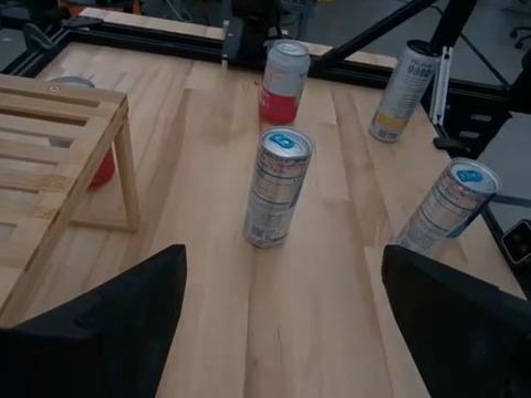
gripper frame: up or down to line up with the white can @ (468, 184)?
down
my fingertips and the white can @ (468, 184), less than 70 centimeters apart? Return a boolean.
true
